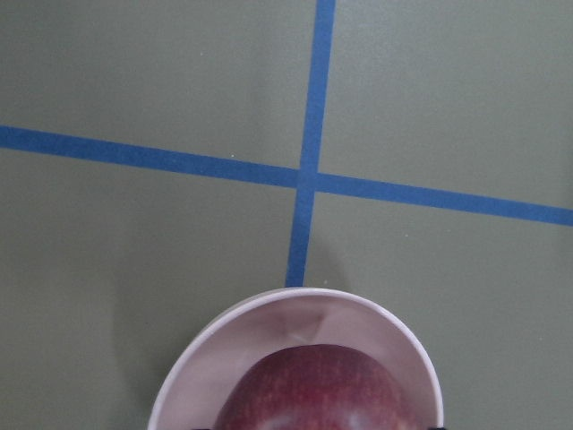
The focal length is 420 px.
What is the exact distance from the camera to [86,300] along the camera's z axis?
20.0 cm

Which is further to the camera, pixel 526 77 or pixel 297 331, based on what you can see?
pixel 526 77

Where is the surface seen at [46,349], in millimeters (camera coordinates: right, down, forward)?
(-114, 63, 197)

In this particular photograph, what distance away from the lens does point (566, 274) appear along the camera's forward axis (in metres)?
0.255

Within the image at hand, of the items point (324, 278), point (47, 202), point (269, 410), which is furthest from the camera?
point (324, 278)

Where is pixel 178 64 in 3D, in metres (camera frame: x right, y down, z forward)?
(-0.053, -0.074, 0.203)

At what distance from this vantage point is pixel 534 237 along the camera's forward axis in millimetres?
249

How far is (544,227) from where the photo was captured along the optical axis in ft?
0.821

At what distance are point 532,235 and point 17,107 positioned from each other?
284 mm

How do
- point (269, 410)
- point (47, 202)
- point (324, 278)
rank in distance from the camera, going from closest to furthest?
point (269, 410)
point (47, 202)
point (324, 278)

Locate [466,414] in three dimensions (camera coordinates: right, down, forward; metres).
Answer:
(0.107, 0.117, 0.246)

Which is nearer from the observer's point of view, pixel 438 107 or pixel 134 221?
pixel 134 221

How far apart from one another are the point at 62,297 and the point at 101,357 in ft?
0.114

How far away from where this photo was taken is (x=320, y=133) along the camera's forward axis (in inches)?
8.63

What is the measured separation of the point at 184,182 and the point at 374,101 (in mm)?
109

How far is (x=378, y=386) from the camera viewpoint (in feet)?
0.520

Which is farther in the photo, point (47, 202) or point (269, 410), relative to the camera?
point (47, 202)

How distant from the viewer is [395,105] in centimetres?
22.7

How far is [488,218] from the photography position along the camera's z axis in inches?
9.53

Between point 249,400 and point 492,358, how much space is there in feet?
0.540

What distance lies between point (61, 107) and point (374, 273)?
0.584ft

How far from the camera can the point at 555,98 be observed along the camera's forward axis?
0.247m

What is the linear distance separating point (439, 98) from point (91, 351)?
225 millimetres
